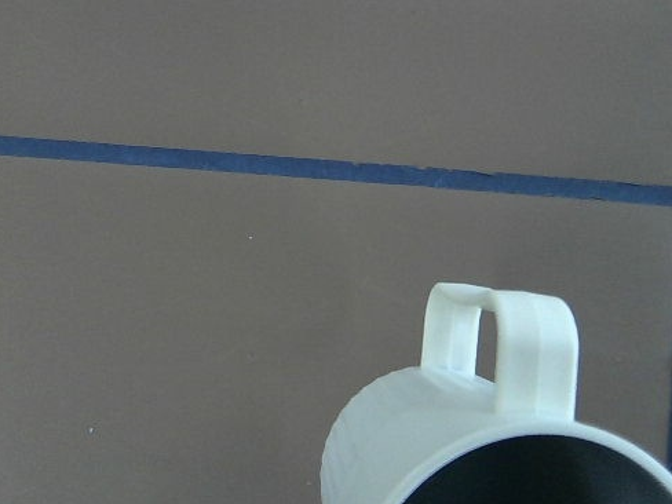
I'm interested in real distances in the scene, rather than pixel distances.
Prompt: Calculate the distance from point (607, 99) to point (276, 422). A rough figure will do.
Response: 9 inches

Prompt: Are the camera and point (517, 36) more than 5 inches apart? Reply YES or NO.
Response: YES

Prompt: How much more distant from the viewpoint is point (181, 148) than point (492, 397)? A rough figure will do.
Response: 5 inches

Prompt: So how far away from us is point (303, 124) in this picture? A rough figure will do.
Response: 13 inches

